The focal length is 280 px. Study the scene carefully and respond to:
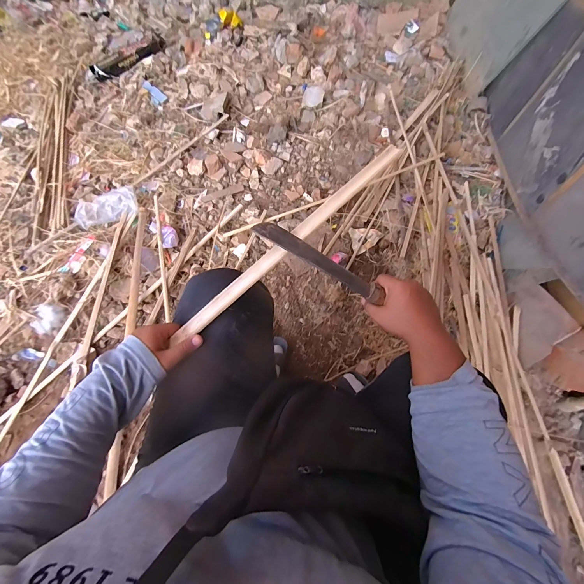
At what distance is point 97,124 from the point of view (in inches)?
47.66

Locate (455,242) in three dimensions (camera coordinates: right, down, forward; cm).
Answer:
(53.3, -16.1, 91.2)

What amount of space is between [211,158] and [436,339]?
101.1 centimetres

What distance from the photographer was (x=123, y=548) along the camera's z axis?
0.204 meters

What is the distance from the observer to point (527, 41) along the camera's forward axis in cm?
97.8

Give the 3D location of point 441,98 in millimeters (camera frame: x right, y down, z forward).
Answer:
(609, -788, 1138)

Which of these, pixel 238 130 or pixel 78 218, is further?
pixel 238 130

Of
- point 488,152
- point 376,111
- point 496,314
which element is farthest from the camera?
point 376,111

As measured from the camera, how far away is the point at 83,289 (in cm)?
90.2

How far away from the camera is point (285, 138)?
44.16 inches

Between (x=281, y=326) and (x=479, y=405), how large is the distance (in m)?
0.592

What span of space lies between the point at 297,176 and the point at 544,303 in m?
0.868

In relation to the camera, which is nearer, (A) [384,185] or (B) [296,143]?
(A) [384,185]

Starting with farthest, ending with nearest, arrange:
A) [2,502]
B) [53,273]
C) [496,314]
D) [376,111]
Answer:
[376,111] → [53,273] → [496,314] → [2,502]

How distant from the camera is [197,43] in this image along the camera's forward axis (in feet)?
4.728

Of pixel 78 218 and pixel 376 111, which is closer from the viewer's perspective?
pixel 78 218

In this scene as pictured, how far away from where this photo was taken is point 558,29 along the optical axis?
34.28 inches

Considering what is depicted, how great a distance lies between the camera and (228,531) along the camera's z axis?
9.35 inches

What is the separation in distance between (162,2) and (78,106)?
33.60 inches

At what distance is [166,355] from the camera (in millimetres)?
406

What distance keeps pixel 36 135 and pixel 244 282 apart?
147.1cm

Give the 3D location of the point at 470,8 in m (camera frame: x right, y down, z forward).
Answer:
(0.792, -1.256, 1.240)

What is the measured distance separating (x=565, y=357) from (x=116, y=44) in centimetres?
230.0
